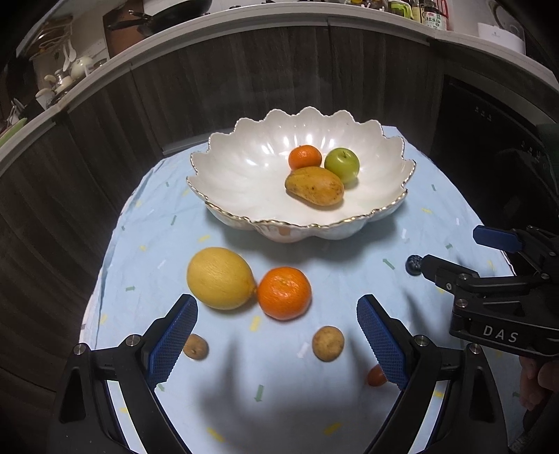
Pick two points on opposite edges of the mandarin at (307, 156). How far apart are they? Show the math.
Physical size ≈ 4.6 cm
Edge pixels: (287, 159), (321, 154)
Size in the image = √((321 - 287)² + (159 - 154)²) = 34 px
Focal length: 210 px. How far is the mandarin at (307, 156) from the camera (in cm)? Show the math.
Distance from the camera = focal length × physical size / size in the image = 210 × 4.6 / 34 = 28.4 cm
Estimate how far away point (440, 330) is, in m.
0.14
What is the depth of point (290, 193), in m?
0.28
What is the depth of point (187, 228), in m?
0.26
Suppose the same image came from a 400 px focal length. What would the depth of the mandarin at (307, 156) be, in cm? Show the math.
Distance from the camera = focal length × physical size / size in the image = 400 × 4.6 / 34 = 54.1 cm
